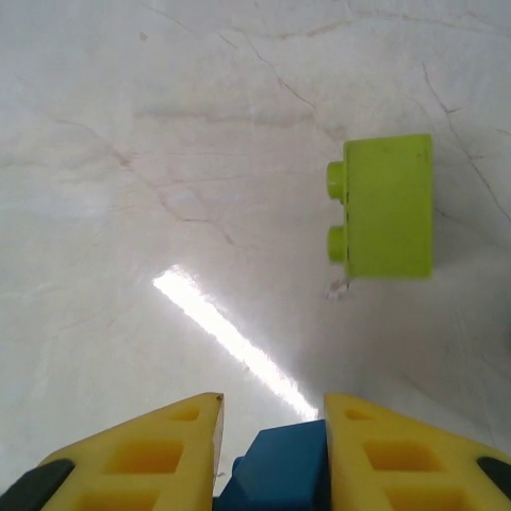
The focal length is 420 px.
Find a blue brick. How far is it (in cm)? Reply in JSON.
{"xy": [277, 468], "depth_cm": 7.8}
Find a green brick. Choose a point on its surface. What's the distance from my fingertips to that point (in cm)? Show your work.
Where the fingertips would meet: pixel (273, 414), depth ≈ 9.3 cm
Green brick: pixel (383, 208), depth ≈ 9.3 cm
Ahead = object depth - fingertip depth = 9.3 - 9.3 = 0.0 cm
Right of the fingertips ≈ 2.5 cm
Down from the fingertips ≈ -4.6 cm
Straight-line distance = sqrt(ahead^2 + right^2 + down^2) = sqrt(0.0^2 + 2.5^2 + (-4.6)^2) = 5.2 cm
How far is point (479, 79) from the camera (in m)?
0.114
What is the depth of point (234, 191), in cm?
13.9
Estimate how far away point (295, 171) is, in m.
0.132
